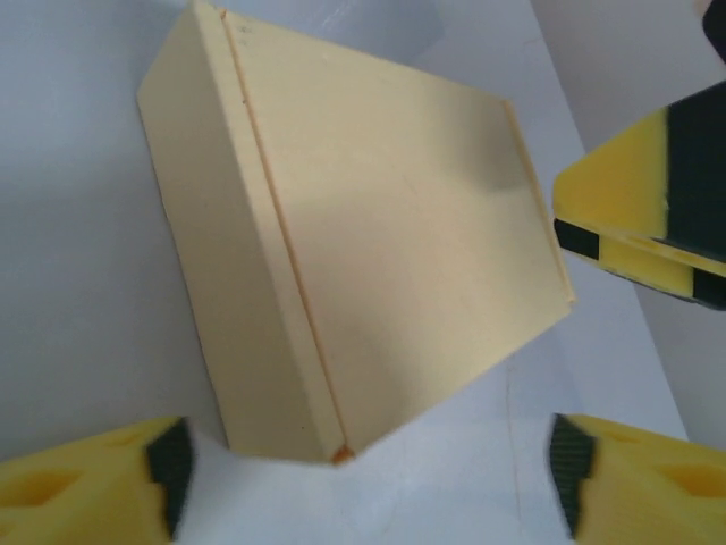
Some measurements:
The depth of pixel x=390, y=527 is 14.7 cm.
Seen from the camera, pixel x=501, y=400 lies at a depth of 21.4 cm.
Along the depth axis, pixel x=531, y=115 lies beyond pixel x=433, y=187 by 20.8 cm.
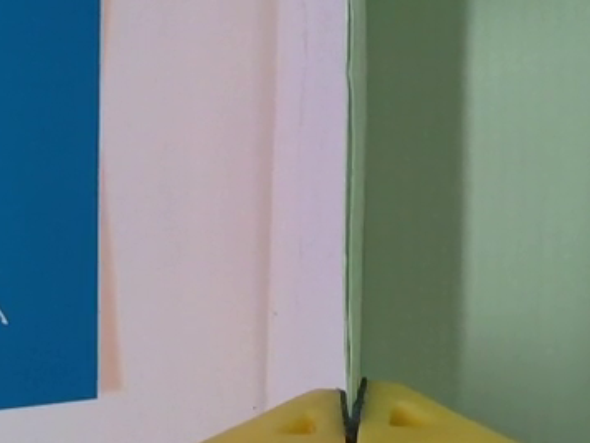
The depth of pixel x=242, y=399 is 52.4 cm.
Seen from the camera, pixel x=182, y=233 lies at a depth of 49.4 cm.
